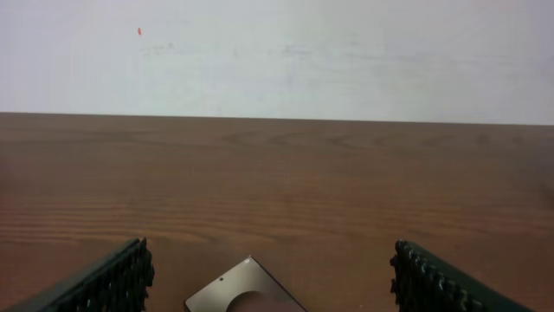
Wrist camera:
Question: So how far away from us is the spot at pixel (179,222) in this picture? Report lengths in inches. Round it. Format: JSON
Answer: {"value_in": 13}

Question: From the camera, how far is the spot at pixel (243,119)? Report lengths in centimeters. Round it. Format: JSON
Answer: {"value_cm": 61}

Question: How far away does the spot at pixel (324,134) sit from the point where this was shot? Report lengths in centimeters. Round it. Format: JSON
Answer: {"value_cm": 57}

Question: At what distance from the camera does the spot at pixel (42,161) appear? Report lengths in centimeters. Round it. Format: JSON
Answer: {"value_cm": 42}

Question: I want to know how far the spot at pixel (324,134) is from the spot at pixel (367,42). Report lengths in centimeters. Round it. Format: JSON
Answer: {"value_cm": 21}

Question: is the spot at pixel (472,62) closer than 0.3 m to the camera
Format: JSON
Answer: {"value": false}

